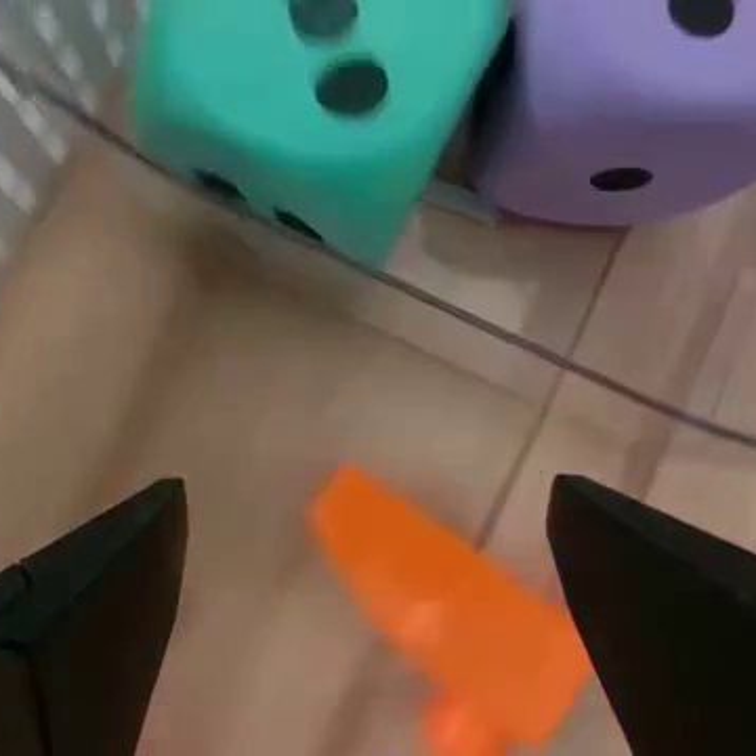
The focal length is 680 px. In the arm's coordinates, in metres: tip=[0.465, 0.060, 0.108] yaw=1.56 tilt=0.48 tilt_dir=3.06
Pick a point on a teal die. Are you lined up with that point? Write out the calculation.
Teal die: pixel (305, 95)
Where the gripper would land: (334, 490)
Offset right in the image ~ -0.009 m
Offset up in the image ~ 0.091 m
Image right, in the arm's axes = (cos(yaw), sin(yaw)) = (cos(1.56), sin(1.56)) = (0.011, 1.000)
Image up, in the arm's axes = (-sin(yaw), cos(yaw)) = (-1.000, 0.011)
Move = offset right * image right + offset up * image up = -0.009 * (0.011, 1.000) + 0.091 * (-1.000, 0.011) = (-0.091, -0.008) m
Target = tip + move = (0.465, 0.060) + (-0.091, -0.008) = (0.374, 0.052) m
Length of the move = sqrt((-0.091)**2 + (-0.008)**2) = 0.091 m
Lined up (within 0.02 m)? 0.091 >= 0.02, so no
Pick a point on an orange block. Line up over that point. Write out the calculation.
Orange block: pixel (442, 610)
Where the gripper would land: (334, 490)
Offset right in the image ~ 0.031 m
Offset up in the image ~ -0.035 m
Image right, in the arm's axes = (cos(yaw), sin(yaw)) = (cos(1.56), sin(1.56)) = (0.011, 1.000)
Image up, in the arm's axes = (-sin(yaw), cos(yaw)) = (-1.000, 0.011)
Move = offset right * image right + offset up * image up = 0.031 * (0.011, 1.000) + (-0.035) * (-1.000, 0.011) = (0.035, 0.031) m
Target = tip + move = (0.465, 0.060) + (0.035, 0.031) = (0.500, 0.091) m
Length of the move = sqrt(0.035**2 + 0.031**2) = 0.047 m
Lined up before the move (within 0.02 m)? 0.047 >= 0.02, so no
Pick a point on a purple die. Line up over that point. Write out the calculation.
Purple die: pixel (660, 95)
Where the gripper would land: (334, 490)
Offset right in the image ~ 0.079 m
Offset up in the image ~ 0.098 m
Image right, in the arm's axes = (cos(yaw), sin(yaw)) = (cos(1.56), sin(1.56)) = (0.011, 1.000)
Image up, in the arm's axes = (-sin(yaw), cos(yaw)) = (-1.000, 0.011)
Move = offset right * image right + offset up * image up = 0.079 * (0.011, 1.000) + 0.098 * (-1.000, 0.011) = (-0.097, 0.080) m
Target = tip + move = (0.465, 0.060) + (-0.097, 0.080) = (0.368, 0.140) m
Length of the move = sqrt((-0.097)**2 + 0.080**2) = 0.126 m
Lined up before the move (within 0.02 m)? 0.126 >= 0.02, so no
